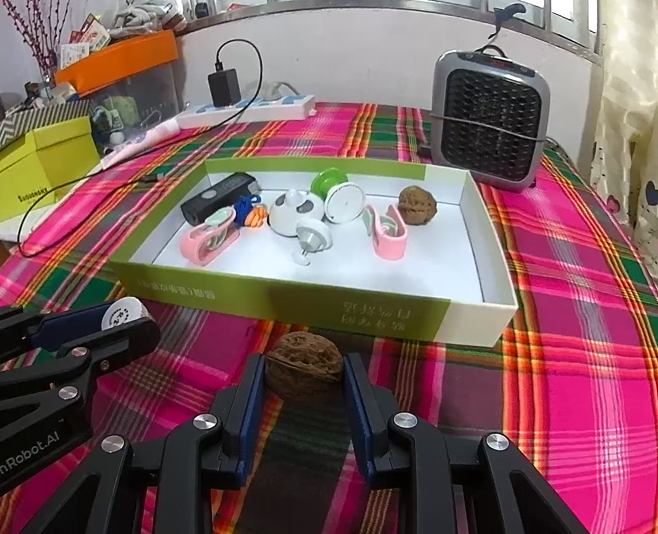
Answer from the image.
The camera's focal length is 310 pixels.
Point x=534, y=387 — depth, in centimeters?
13.5 cm
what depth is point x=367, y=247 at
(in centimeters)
21.7 cm
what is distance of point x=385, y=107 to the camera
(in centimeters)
49.5 cm
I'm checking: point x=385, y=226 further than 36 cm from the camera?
no
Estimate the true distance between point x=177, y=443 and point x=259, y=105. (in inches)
19.6 in
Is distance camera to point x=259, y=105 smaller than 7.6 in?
no
